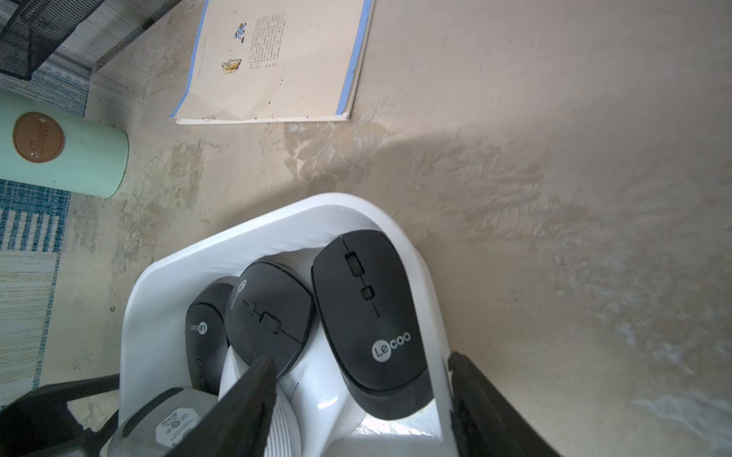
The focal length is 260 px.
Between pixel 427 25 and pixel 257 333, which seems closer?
pixel 257 333

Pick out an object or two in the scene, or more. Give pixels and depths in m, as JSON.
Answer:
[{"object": "black mouse", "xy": [368, 316], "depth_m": 0.131}]

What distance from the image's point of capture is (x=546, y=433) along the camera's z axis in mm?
131

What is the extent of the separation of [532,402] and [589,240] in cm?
8.4

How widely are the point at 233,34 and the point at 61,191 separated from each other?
547 mm

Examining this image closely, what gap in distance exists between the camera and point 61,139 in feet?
1.110

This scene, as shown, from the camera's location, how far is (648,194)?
0.124m

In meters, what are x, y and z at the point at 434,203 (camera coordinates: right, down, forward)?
(0.048, -0.014, 0.171)

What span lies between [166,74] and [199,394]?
41.2 centimetres

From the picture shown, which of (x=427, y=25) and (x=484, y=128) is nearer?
(x=484, y=128)

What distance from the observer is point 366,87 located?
208mm

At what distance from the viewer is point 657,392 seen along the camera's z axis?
115mm

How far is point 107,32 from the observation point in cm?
49.0

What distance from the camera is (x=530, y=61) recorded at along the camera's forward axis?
0.155 meters

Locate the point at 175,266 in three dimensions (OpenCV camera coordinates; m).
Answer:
(-0.135, 0.028, 0.186)

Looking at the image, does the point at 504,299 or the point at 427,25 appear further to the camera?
the point at 427,25

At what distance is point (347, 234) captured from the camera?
147 millimetres

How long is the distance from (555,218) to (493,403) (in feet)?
0.361
